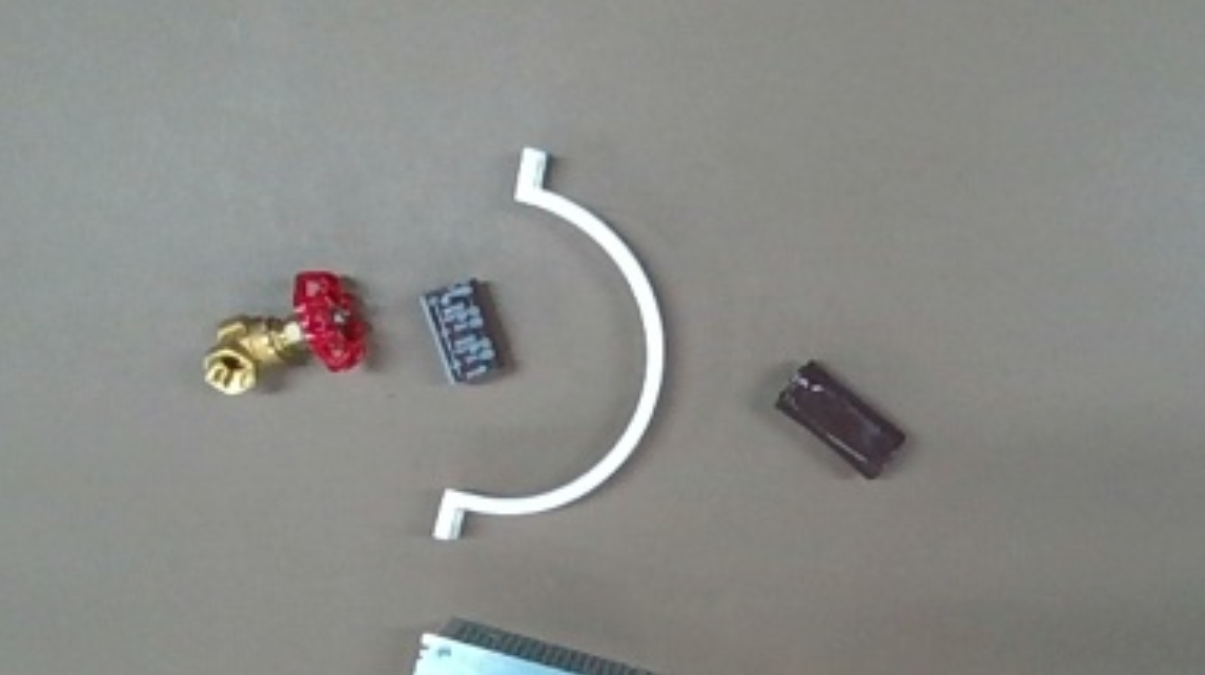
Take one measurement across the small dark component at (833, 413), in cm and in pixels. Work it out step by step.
Real size: about 6.2 cm
Edge pixels: (789, 379), (889, 457)
Apparent size = sqrt((889 - 789)^2 + (457 - 379)^2) = 127 px
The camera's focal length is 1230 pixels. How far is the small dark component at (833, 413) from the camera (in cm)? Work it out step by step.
Distance = focal length * real size / apparent size = 1230 * 6.2 / 127 = 60.0 cm
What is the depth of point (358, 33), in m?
0.602
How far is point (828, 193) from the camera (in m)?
0.603
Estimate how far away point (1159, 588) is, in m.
0.625
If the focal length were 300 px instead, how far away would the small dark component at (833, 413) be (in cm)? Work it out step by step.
Distance = focal length * real size / apparent size = 300 * 6.2 / 127 = 14.6 cm
